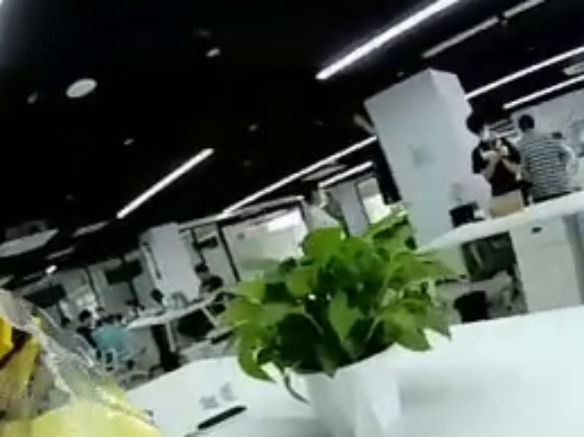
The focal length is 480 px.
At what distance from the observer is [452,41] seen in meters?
5.044

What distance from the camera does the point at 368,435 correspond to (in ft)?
2.194

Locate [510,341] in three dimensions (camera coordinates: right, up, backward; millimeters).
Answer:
(453, -214, -868)

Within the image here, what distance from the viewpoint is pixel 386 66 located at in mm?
5341

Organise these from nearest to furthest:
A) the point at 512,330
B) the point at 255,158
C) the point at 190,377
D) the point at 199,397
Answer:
the point at 512,330 < the point at 199,397 < the point at 190,377 < the point at 255,158

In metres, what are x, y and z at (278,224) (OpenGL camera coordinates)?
(-0.171, -0.071, -6.041)

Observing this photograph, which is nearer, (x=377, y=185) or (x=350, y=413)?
(x=350, y=413)

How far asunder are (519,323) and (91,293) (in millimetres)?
5582

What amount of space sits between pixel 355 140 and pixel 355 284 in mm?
5735

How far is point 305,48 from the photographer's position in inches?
167.61

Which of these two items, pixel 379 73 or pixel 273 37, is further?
pixel 379 73

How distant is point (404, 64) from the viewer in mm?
5405

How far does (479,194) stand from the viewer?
17.343 ft

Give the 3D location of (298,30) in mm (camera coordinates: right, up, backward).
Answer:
(139, 1630, -3908)

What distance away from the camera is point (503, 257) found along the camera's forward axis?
3.322 metres

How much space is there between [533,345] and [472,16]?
15.452ft

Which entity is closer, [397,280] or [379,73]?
[397,280]

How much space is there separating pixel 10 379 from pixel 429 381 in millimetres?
817

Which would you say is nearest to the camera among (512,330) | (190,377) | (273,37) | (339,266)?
(339,266)

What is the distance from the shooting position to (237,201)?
612.6 cm

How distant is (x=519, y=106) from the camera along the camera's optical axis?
236.90 inches

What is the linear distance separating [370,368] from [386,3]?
3923mm

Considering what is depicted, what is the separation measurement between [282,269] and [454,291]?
3.430m
